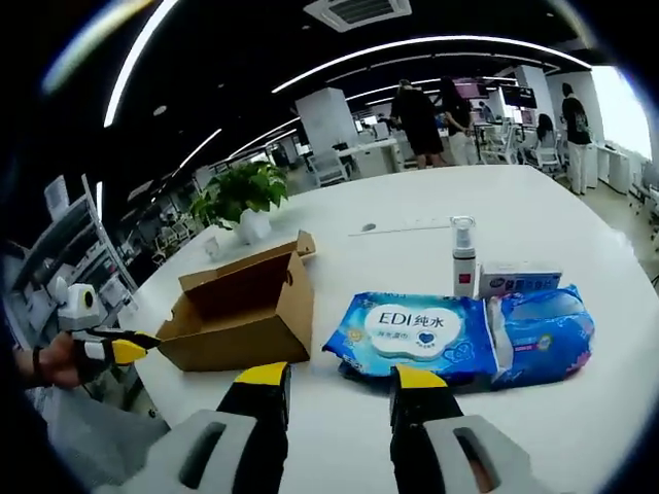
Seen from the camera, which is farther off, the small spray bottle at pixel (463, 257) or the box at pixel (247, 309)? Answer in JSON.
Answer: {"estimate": "box"}
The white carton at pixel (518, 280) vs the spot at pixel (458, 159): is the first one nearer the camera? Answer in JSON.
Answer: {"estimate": true}
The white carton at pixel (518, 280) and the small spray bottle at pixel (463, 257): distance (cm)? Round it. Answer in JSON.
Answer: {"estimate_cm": 8}
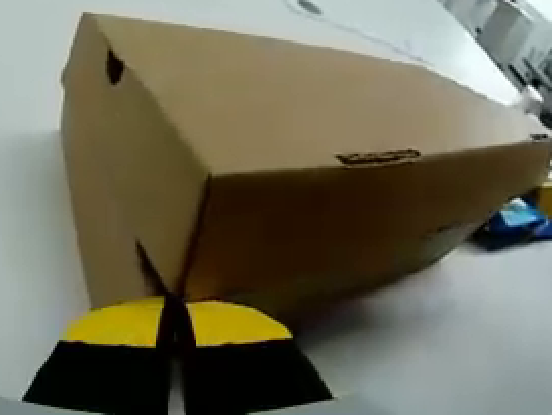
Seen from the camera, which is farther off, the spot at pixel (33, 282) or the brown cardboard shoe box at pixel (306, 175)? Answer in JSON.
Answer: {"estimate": "spot at pixel (33, 282)"}
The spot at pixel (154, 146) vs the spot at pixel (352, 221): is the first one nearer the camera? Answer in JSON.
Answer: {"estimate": true}
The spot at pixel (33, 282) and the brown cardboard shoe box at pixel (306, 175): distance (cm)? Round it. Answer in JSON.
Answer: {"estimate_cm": 16}
